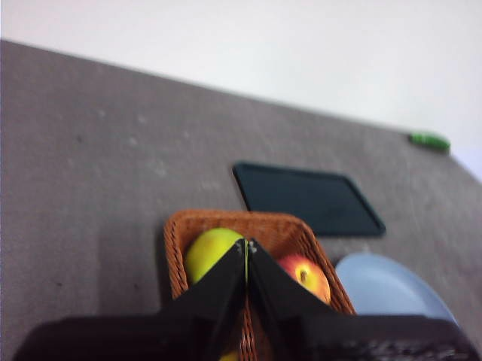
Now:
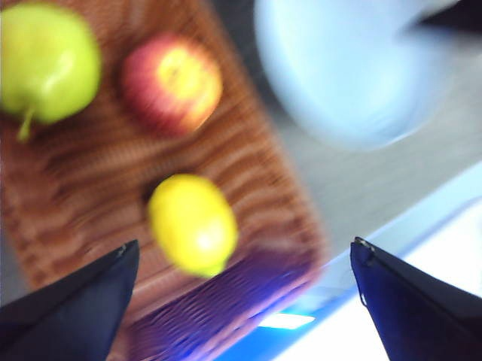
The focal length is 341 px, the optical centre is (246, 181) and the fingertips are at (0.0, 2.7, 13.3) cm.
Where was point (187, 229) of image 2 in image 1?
out of view
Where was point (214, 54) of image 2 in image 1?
[324, 273]
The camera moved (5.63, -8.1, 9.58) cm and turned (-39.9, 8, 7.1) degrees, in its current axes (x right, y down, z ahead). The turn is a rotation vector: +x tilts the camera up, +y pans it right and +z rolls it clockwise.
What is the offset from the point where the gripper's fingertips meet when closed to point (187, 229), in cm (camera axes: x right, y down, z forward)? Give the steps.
Match in image 1: out of view, so can't triangulate
Depth by eye ≈ 23.0 cm
Right of the camera = (x − centre x) × depth ÷ focal length = (187 − 246) × 23.0 ÷ 341 = -4.0 cm
Down from the camera = (y − centre y) × depth ÷ focal length = (229 − 181) × 23.0 ÷ 341 = 3.2 cm
Offset = (right, down, depth) − fingertips = (-4.0, 3.2, 23.0) − (0.0, 2.7, 13.3) = (-4.0, 0.5, 9.7) cm
Between the fingers? no
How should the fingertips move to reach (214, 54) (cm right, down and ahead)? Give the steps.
Match in image 1: (324, 273)
Lens distortion: small
With the camera's turn undone = (324, 273) rotated by (39.9, -8, -7.1) degrees = (272, 16)
Disparity in x = 272 − 214 = 58 px
Pixels from centre = 272 − 246 = 26 px
Depth = (focal length × move right − pixels from centre × move ahead) ÷ disparity = (341 × 5.63 − 26 × 9.58) ÷ 58 = (1919.83 − 249.08) ÷ 58 = 1670.75 ÷ 58 = 28.8 cm
Right of the camera = (x − centre x) × depth ÷ focal length = (214 − 246) × 28.8 ÷ 341 = -2.7 cm
Down from the camera = (y − centre y) × depth ÷ focal length = (54 − 181) × 28.8 ÷ 341 = -10.7 cm
Offset = (right, down, depth) − fingertips = (-2.7, -10.7, 28.8) − (0.0, 2.7, 13.3) = (-2.7, -13.4, 15.5) cm
Between the fingers? no
